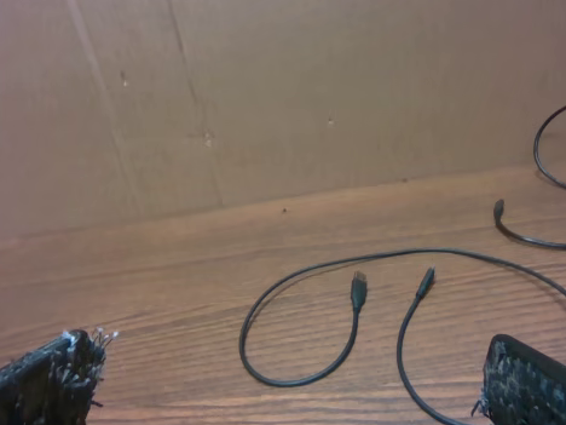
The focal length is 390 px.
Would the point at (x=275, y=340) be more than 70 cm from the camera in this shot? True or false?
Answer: false
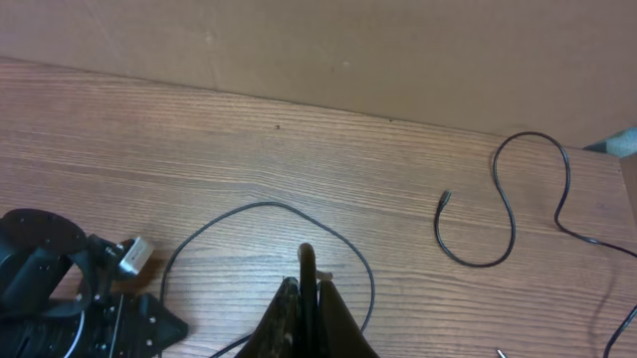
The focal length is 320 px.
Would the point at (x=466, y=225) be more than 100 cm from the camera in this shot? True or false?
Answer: false
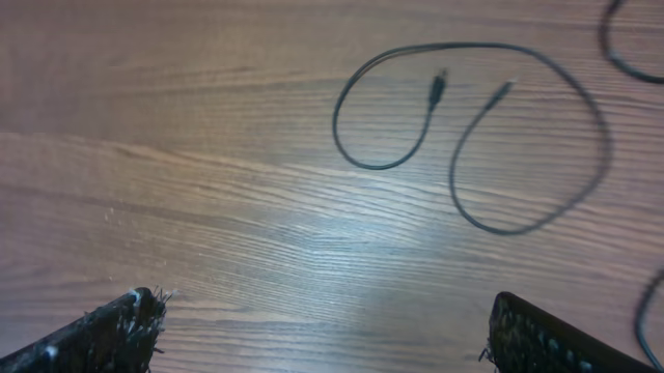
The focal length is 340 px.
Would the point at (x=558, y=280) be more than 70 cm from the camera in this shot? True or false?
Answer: false
